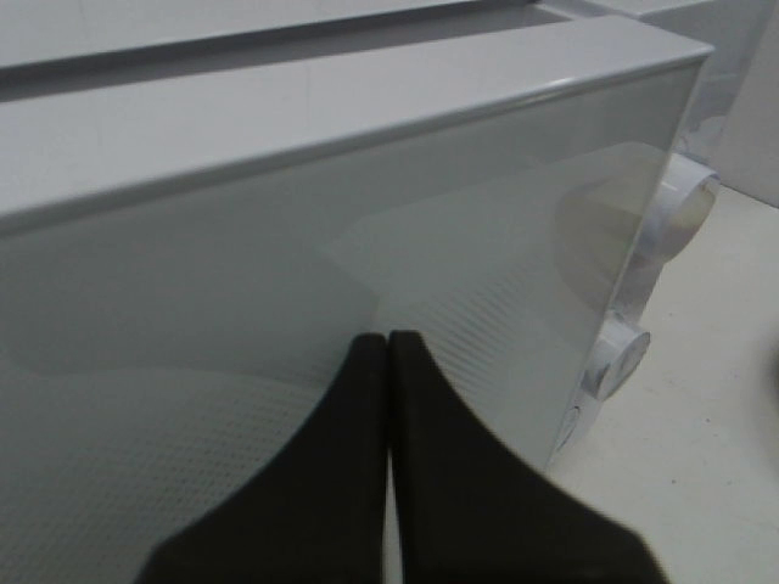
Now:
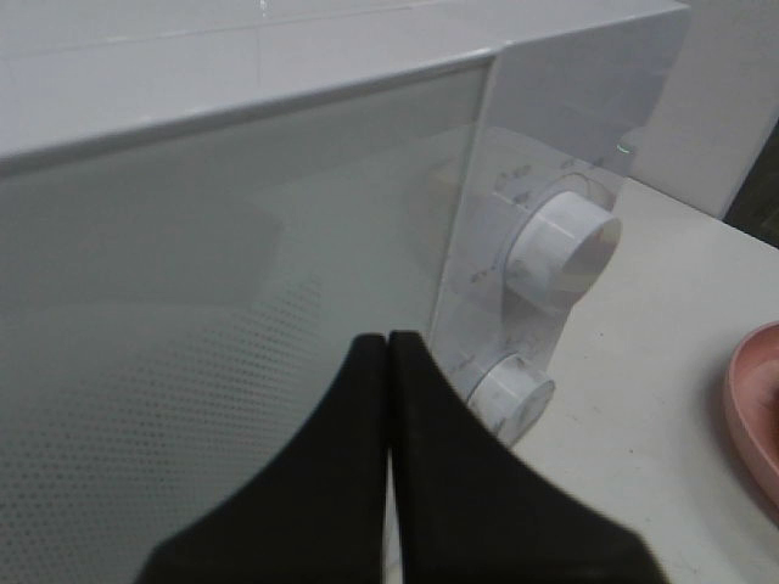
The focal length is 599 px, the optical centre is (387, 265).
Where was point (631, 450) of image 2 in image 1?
[707, 419]
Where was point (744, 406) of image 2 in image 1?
out of view
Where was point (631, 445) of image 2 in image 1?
[707, 414]
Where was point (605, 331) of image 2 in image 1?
[674, 312]
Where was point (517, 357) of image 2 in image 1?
[616, 312]
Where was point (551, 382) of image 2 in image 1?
[648, 334]
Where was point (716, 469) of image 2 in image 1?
out of view
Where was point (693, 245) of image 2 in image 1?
[755, 233]
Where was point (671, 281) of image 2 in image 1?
[736, 267]
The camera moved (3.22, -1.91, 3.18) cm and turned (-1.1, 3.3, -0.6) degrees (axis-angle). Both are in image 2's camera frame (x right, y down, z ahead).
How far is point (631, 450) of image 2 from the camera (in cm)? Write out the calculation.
Same point in image 1: (707, 419)
Lens distortion: small
With the camera's turn undone = (707, 419) rotated by (1.1, -3.3, 0.6) degrees = (661, 406)
Disparity in y = 406 - 450 = -44 px
Pixels from centre = 406 - 265 = 141 px
Depth = (focal length × move down - pixels from centre × move ahead) / disparity = (599 × (-1.91) - 141 × 3.18) / (-44) = (-1144.09 - 448.38) / (-44) = -1592.47 / (-44) = 36.2 cm
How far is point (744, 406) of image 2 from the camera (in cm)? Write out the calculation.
Same point in image 1: out of view, so can't triangulate
Depth ≈ 38.8 cm
